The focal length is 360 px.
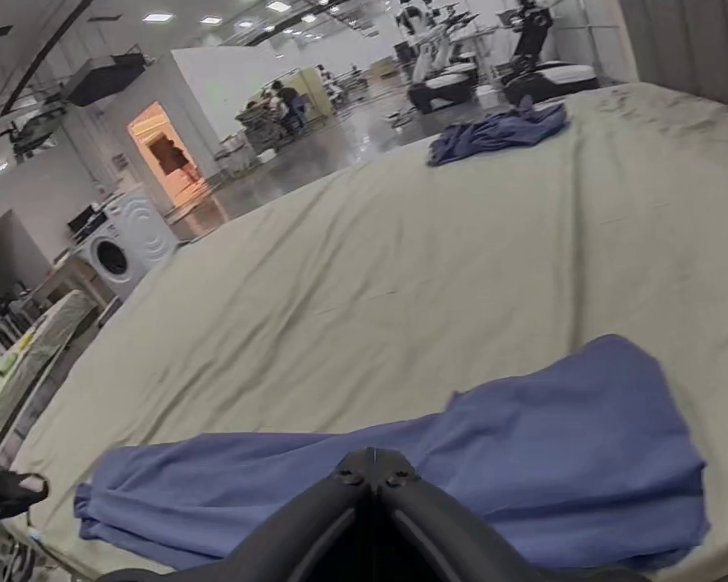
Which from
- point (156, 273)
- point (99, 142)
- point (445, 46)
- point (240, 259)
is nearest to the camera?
point (240, 259)

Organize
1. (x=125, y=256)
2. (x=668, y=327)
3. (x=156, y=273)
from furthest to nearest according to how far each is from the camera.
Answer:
(x=125, y=256), (x=156, y=273), (x=668, y=327)

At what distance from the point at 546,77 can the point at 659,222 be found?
233.6 cm

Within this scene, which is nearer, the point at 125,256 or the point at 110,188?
the point at 125,256

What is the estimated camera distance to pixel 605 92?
2.769 ft

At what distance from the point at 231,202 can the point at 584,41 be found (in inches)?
183.60

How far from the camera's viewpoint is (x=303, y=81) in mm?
6844

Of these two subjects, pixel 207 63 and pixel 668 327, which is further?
pixel 207 63

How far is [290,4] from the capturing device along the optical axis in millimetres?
6104

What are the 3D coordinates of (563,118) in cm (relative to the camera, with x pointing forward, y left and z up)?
(70.8, -47.4, 42.1)

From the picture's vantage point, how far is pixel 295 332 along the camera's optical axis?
47.9cm

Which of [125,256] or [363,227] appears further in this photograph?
[125,256]

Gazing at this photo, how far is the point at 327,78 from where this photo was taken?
7.040m

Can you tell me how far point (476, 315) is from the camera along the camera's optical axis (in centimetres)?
36.5

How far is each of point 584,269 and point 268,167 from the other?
5.793m

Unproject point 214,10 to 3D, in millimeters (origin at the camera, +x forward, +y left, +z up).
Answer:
(6002, 3396, 6335)

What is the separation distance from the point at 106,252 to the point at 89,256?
0.693 feet

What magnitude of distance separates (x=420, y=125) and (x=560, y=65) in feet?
5.711

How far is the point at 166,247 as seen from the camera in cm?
294.3

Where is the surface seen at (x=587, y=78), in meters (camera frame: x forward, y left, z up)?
(1.923, -1.562, 1.531)

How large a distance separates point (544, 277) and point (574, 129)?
0.554m

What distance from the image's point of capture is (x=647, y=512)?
12.5 cm

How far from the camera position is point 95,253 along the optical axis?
2.559m
